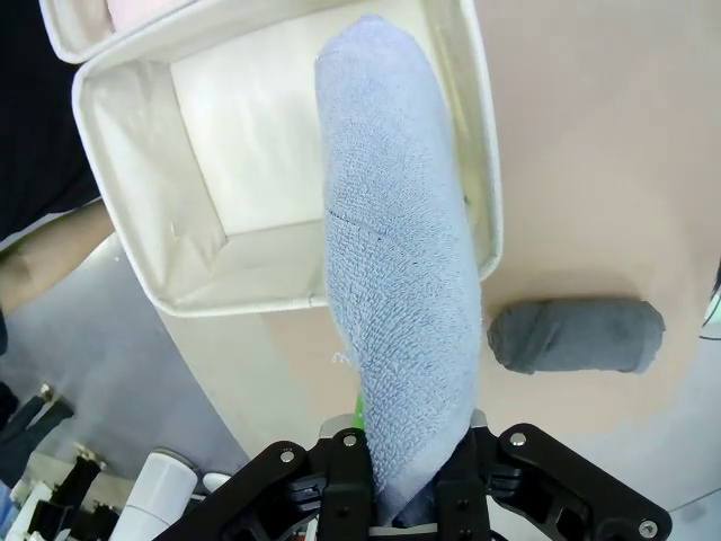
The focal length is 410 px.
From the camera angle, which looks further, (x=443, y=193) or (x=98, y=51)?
(x=98, y=51)

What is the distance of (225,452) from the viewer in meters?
2.33

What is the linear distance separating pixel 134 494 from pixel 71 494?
1017 millimetres

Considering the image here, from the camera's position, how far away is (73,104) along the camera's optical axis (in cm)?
23.3

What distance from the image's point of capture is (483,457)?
3.92 inches

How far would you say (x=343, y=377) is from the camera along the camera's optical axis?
1.736ft

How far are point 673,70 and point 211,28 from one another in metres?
0.42

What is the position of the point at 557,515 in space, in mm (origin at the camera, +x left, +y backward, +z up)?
(-50, -82, -61)

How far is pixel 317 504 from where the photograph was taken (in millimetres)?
100

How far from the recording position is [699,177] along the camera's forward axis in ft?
1.07

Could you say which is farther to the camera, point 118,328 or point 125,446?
point 125,446

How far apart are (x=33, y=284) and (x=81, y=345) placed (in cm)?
206.5

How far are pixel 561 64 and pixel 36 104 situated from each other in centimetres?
50.2

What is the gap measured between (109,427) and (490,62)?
320.4 cm

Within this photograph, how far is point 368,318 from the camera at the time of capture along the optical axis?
0.361ft

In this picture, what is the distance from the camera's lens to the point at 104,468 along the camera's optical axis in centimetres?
294.6

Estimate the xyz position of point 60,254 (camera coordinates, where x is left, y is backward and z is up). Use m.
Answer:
(0.387, -0.429, 0.026)

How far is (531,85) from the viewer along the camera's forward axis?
316mm

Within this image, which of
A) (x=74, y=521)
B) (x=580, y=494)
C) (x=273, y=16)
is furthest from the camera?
(x=74, y=521)

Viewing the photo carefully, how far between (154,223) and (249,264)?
9.7 cm

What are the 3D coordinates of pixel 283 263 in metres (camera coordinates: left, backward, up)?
(0.068, -0.361, 0.010)

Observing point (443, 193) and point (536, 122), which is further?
point (536, 122)

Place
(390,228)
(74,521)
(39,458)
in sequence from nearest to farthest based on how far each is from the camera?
(390,228) < (74,521) < (39,458)
